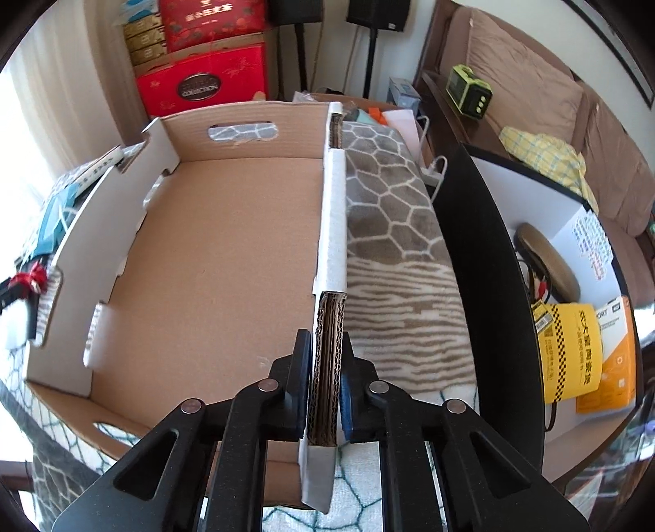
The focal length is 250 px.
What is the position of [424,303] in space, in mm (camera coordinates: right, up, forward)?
(70, -21, 161)

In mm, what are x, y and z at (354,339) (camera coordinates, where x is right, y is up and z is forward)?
(20, -41, 147)

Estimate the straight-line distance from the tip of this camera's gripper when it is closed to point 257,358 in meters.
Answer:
0.040

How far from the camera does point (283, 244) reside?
17.4cm

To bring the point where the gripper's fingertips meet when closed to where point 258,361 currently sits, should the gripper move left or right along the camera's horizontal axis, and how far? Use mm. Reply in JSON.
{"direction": "left", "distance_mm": 37}

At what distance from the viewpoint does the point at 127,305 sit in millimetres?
144

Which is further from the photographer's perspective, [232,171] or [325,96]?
[325,96]

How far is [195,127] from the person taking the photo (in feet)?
0.627

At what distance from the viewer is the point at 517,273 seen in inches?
5.41

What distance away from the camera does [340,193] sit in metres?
0.113

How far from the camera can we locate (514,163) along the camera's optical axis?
22.5 centimetres

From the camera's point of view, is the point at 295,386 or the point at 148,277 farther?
the point at 148,277

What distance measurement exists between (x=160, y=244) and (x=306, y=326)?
13.3 cm

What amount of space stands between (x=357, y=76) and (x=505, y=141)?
23.22 inches

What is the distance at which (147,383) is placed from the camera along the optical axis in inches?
4.72

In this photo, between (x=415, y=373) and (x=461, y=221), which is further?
(x=461, y=221)

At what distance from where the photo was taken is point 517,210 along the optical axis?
0.277 m

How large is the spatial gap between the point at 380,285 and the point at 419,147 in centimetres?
56.2

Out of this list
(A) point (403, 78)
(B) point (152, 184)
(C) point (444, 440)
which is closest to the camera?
(C) point (444, 440)

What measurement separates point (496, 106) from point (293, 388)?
83.7 centimetres

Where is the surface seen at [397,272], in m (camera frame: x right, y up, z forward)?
(0.053, 0.000, 0.172)

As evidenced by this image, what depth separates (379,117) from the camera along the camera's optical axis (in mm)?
573

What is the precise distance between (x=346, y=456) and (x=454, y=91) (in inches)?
25.13

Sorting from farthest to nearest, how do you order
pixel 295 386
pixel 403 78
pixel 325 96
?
pixel 403 78 > pixel 325 96 > pixel 295 386

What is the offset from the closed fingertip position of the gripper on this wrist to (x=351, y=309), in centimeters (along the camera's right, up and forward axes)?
(1.8, 1.3, 2.8)

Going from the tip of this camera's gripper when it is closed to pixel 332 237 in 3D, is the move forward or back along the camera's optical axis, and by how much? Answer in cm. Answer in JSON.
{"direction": "back", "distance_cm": 2.9}

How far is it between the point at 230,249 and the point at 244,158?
0.363 feet
